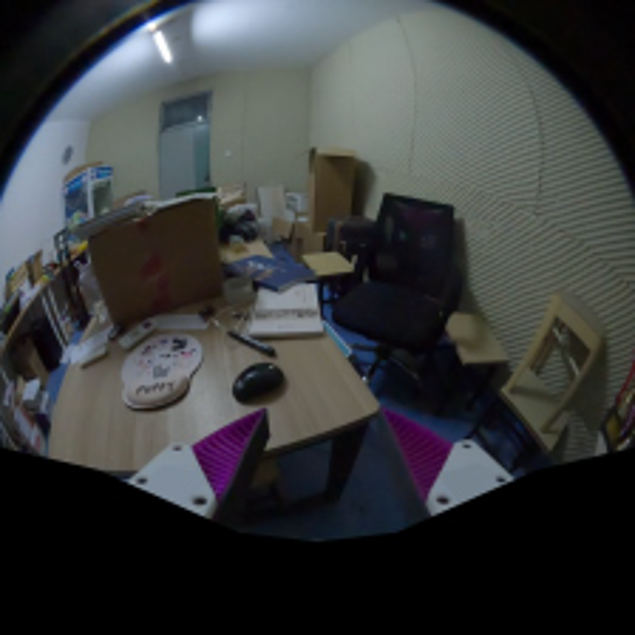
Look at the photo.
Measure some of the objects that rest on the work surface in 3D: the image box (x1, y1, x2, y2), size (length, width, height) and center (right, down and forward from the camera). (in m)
- black computer mouse: [232, 363, 283, 403], [0.096, 0.050, 0.036], [-0.115, 0.122, 0.446] m

